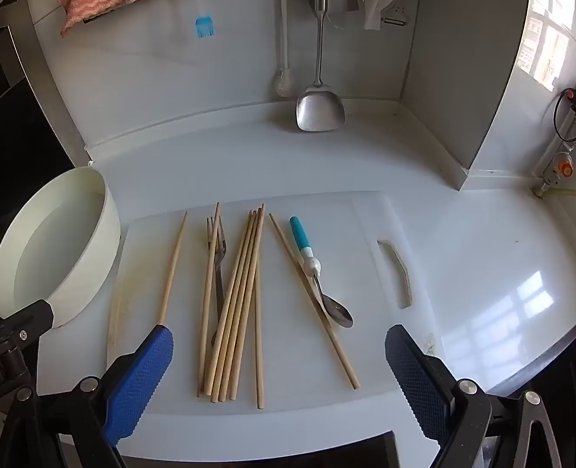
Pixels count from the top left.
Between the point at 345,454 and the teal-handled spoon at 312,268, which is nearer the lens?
the point at 345,454
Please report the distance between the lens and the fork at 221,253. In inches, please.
12.8 inches
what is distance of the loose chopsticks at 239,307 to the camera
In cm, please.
27.4 centimetres
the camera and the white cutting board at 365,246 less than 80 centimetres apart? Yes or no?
yes
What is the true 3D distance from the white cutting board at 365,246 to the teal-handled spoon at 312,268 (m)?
0.088 metres
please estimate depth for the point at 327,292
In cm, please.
29.4 centimetres
